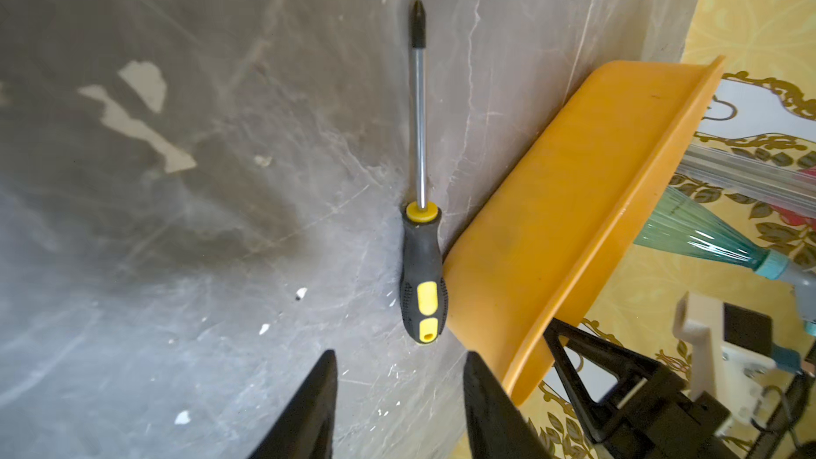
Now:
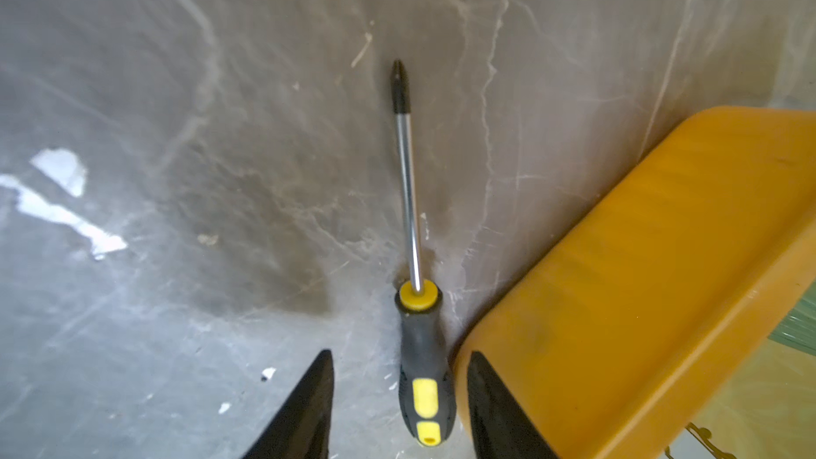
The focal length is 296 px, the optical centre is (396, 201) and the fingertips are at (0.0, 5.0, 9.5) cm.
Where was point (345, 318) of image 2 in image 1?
[362, 239]
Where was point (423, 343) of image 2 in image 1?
[428, 250]
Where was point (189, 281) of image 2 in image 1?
[245, 202]
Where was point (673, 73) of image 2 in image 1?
[587, 32]
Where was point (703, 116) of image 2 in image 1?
[607, 67]
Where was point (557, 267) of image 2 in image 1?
[513, 190]
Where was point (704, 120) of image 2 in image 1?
[607, 71]
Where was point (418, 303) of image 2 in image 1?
[425, 216]
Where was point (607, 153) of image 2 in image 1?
[544, 97]
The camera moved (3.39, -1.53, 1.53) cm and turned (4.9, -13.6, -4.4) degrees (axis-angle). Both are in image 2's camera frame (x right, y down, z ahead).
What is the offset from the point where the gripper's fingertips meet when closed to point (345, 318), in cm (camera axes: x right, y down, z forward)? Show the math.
Match in image 1: (362, 239)
Lens distortion: small
Corrected for the turn = (362, 239) rotated by (-4.9, 13.6, 4.4) degrees = (429, 265)
Disparity in x = 429 − 345 = 84 px
Pixels from centre = 429 − 396 = 33 px
Depth = (focal length × move right − pixels from centre × move ahead) / disparity = (296 × 3.39 − 33 × 1.53) / 84 = (1003.44 − 50.49) / 84 = 952.95 / 84 = 11.3 cm
Right of the camera ≈ -2.0 cm
Down from the camera ≈ 4.2 cm
Offset = (right, down, depth) − fingertips = (-2.0, 4.2, 11.3) − (0.0, 5.0, 9.5) = (-2.0, -0.8, 1.8) cm
Between the fingers? no
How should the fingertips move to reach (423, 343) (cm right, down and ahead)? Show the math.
Match in image 1: (428, 250)
Lens distortion: small
Corrected for the turn = (428, 250) rotated by (-4.9, 13.6, 4.4) degrees = (498, 285)
Disparity in x = 498 − 423 = 75 px
Pixels from centre = 498 − 396 = 102 px
Depth = (focal length × move right − pixels from centre × move ahead) / disparity = (296 × 3.39 − 102 × 1.53) / 75 = (1003.44 − 156.06) / 75 = 847.38 / 75 = 11.3 cm
Right of the camera ≈ 1.0 cm
Down from the camera ≈ 5.1 cm
Offset = (right, down, depth) − fingertips = (1.0, 5.1, 11.3) − (0.0, 5.0, 9.5) = (1.0, 0.1, 1.8) cm
Between the fingers? no
